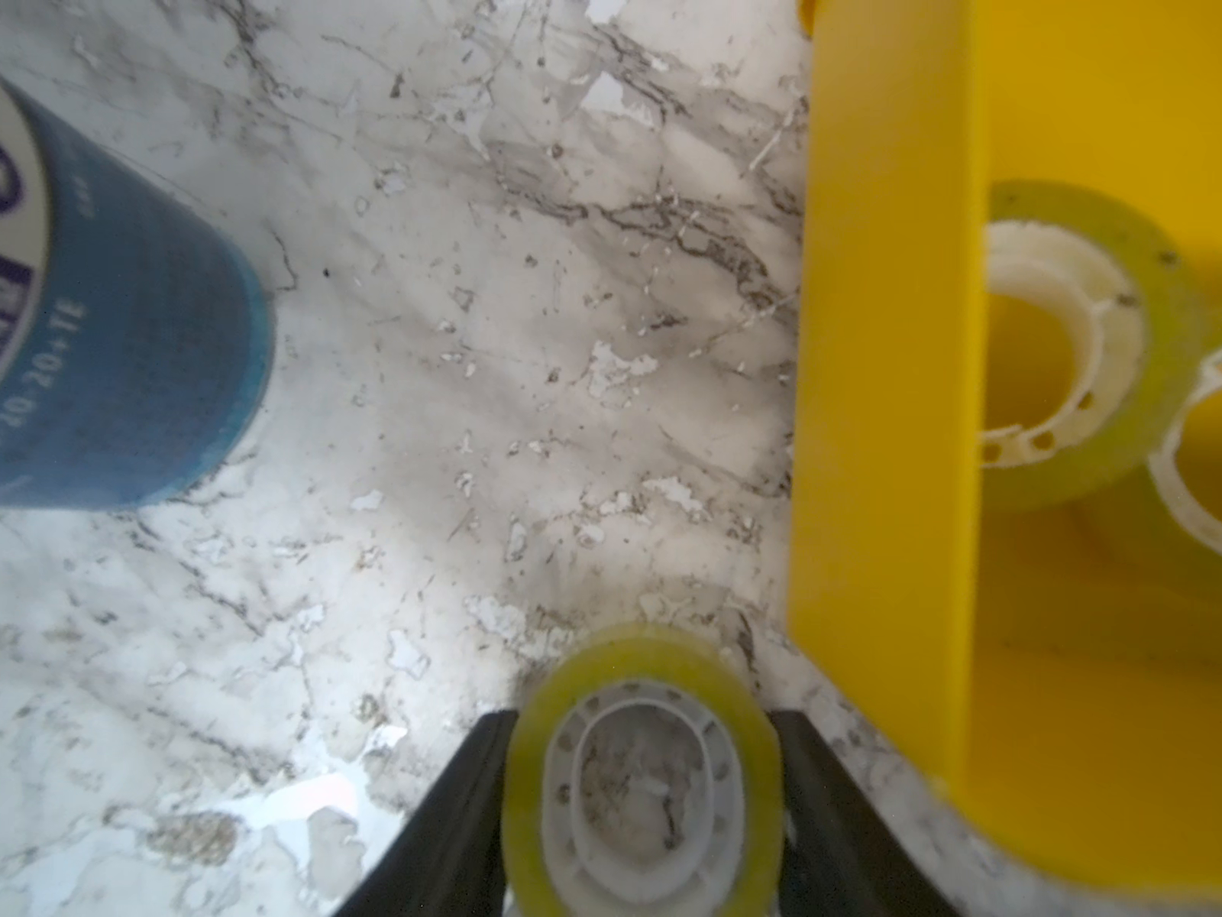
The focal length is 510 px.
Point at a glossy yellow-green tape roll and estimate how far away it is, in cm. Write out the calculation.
Location: (1096, 316)
Opposite edges: (1089, 492), (1097, 193)
Size in the image = √((1097 − 1089)² + (492 − 193)²) = 299 px
Physical size ≈ 4.4 cm
Distance from the camera = focal length × physical size ÷ size in the image = 510 × 4.4 ÷ 299 = 7.5 cm
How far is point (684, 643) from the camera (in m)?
0.100
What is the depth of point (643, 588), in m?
0.102
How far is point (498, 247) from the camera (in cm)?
11.1
